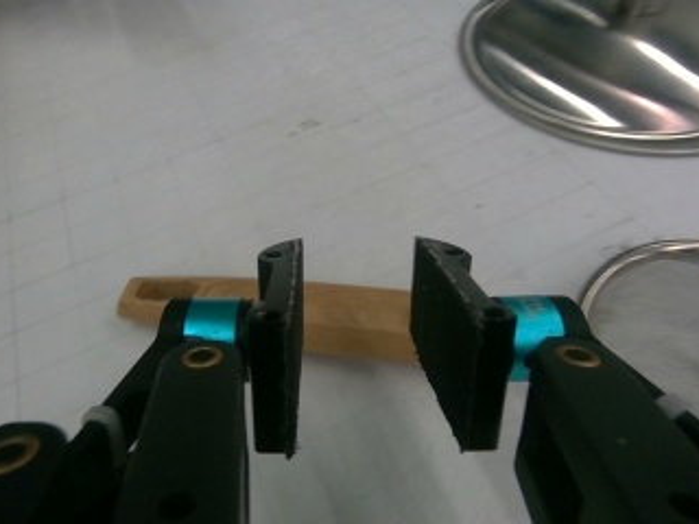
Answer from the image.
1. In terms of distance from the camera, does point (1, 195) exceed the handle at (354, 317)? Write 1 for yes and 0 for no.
1
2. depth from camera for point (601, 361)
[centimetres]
Depth: 6.8 centimetres.
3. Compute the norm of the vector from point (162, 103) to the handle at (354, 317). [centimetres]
Just about 16.4 centimetres.
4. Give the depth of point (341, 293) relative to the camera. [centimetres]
Maybe 13.9 centimetres.
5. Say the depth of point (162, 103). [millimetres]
The depth is 230 millimetres.
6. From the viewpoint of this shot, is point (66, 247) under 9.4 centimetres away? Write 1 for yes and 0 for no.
0
